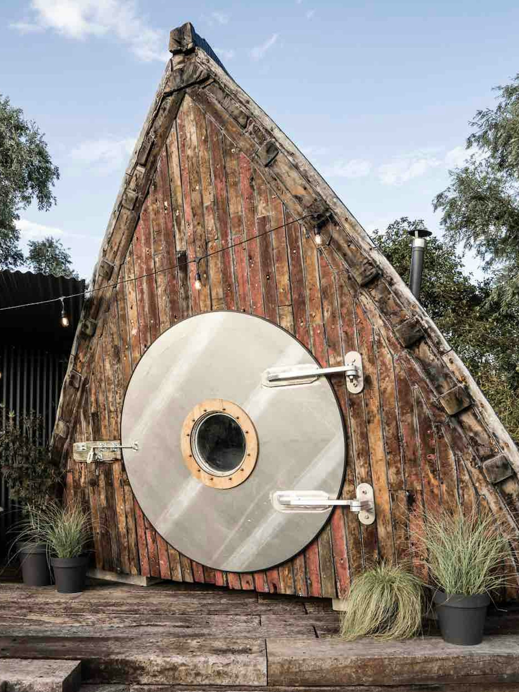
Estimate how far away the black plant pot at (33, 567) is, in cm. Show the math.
Edge pixels: (33, 543), (39, 587)
Actual span ≈ 38.2 cm
Apparent span = √((39 - 33)² + (587 - 543)²) = 44 px
Focal length ≈ 590 px
Depth = focal length × actual span / apparent span = 590 × 38.2 / 44 = 512.2 cm
